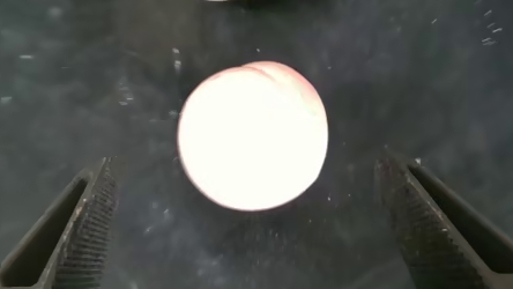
How wide is the pink ball at <253, 136> where the fingers would close on it? Reply in plain English.
The pink ball at <253, 136> has a width of 6.6 cm.
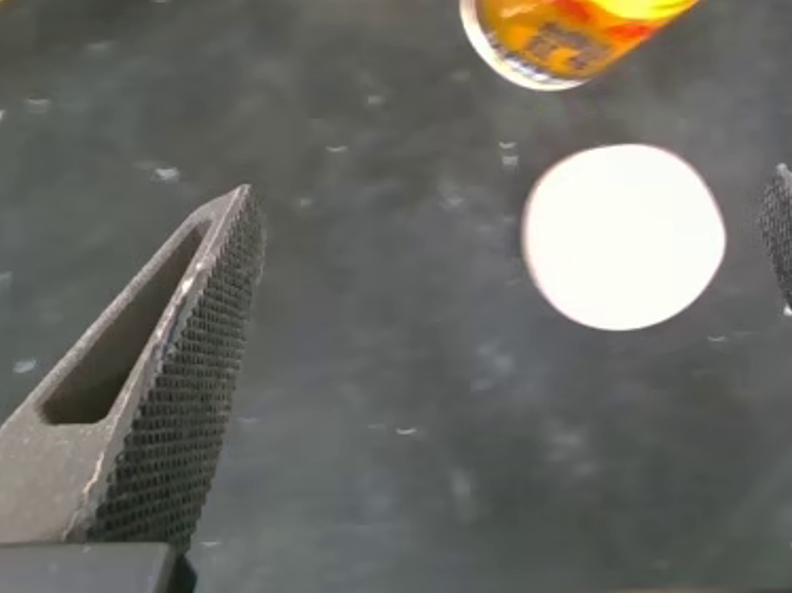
How wide is the ball at <625, 238> where the fingers would close on it? Reply in plain English.
The ball at <625, 238> has a width of 7.4 cm.
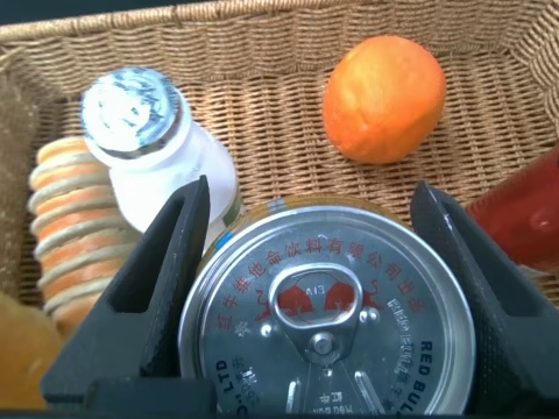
How wide is the orange at <384, 99> where the fingers would close on it? Reply in plain English.
The orange at <384, 99> has a width of 7.4 cm.
